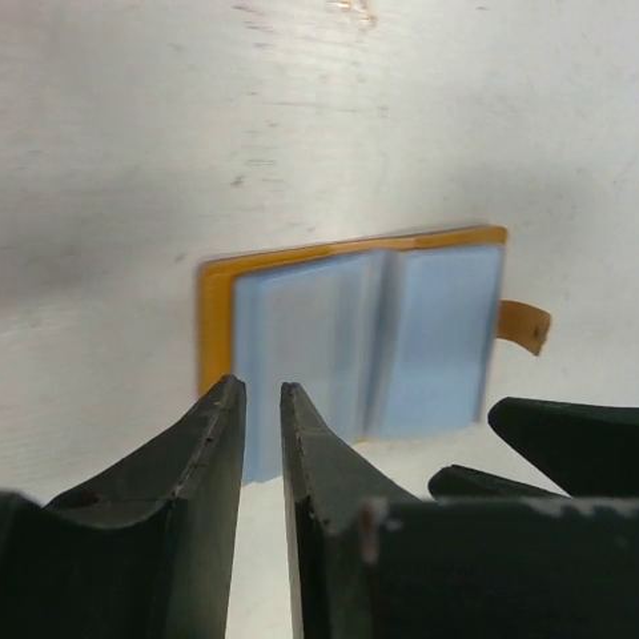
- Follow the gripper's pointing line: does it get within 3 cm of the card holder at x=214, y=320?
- no
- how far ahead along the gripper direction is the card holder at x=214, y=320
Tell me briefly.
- 5.8 cm ahead.
